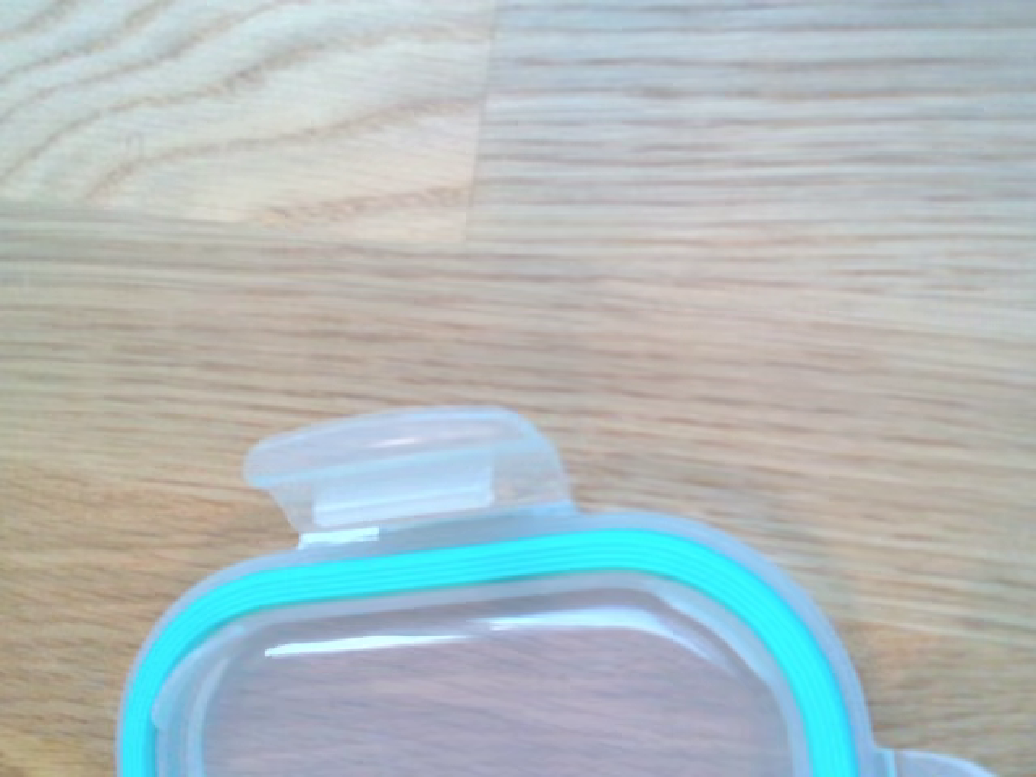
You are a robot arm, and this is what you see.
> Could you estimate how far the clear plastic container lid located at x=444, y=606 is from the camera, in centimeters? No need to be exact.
17 cm.
